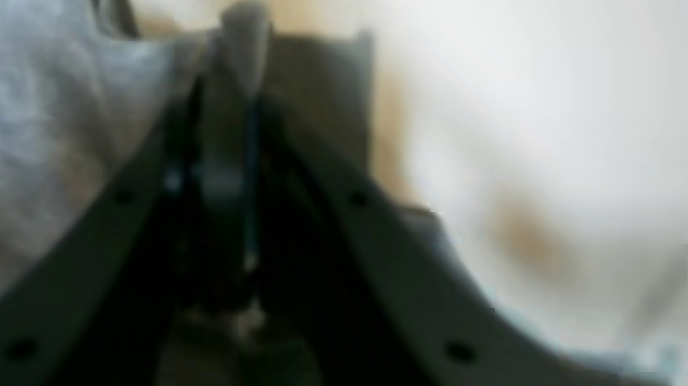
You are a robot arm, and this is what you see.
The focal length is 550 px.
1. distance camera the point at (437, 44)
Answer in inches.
about 5.1 inches
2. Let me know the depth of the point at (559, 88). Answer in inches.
about 5.2 inches
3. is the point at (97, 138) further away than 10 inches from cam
no
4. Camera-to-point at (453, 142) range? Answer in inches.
about 5.4 inches
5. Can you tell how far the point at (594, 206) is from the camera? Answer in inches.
about 5.6 inches
